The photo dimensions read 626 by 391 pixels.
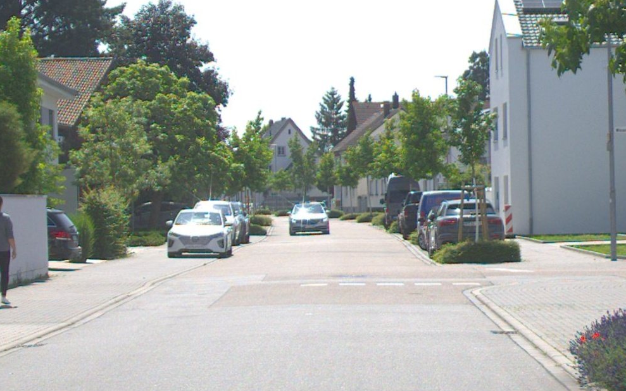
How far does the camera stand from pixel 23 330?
29.0m

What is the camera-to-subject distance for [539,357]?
22688 mm

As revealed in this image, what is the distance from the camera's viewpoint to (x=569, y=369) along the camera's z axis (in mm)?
20828

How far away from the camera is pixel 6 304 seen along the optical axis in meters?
35.7

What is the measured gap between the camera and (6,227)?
3482 cm

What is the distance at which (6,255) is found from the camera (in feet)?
114

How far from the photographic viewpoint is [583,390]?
731 inches
